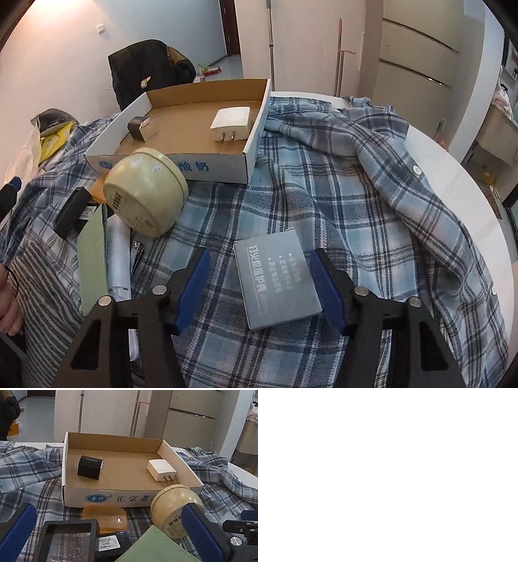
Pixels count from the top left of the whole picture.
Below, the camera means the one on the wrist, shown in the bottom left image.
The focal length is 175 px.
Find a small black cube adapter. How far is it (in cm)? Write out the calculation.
Location: (90, 466)
Edges: (78, 465), (100, 470)
Span in the image = √((100 - 78)² + (470 - 465)²) = 23 px
Real span ≈ 4.0 cm
Depth = focal length · real span / span in the image = 175 · 4.0 / 23 = 30.4 cm
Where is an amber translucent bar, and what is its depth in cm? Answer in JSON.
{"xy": [104, 515], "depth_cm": 22.5}
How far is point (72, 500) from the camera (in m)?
0.228
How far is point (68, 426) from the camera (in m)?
1.712
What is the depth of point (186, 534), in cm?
20.8
